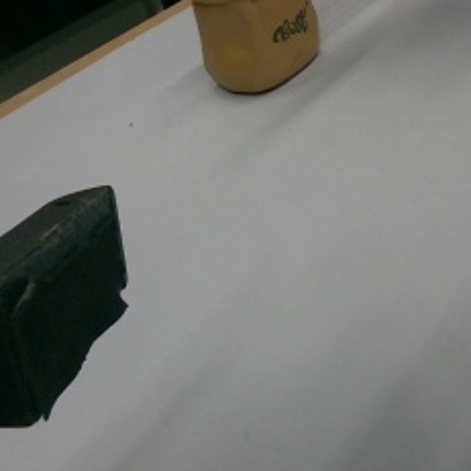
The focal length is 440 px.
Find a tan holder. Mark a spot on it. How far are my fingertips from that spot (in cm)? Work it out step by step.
Where the fingertips would meet: at (331, 251), depth ≈ 11.2 cm
Tan holder: at (255, 33), depth ≈ 26.9 cm
Ahead = object depth − fingertip depth = 26.9 − 11.2 = 15.7 cm
Right of the fingertips ≈ -3.1 cm
Down from the fingertips ≈ -12.4 cm
Distance = √(ahead² + right² + down²) = √(15.7² + (-3.1)² + (-12.4)²) = 20.2 cm
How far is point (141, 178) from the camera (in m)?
0.260
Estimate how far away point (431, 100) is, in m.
0.249
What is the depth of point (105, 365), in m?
0.171
